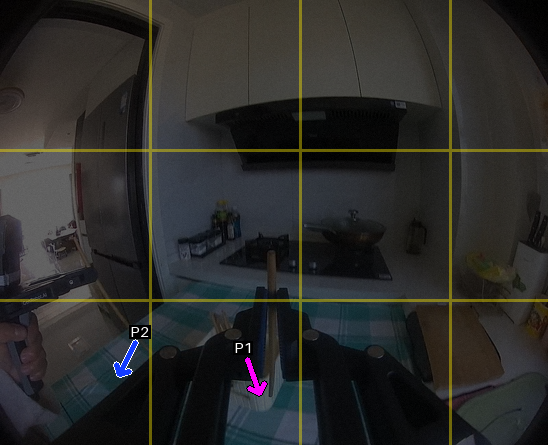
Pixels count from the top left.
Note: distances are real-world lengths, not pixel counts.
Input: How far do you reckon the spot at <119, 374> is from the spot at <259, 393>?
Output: roughly 15 inches
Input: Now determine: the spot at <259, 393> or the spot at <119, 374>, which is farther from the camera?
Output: The spot at <119, 374>.
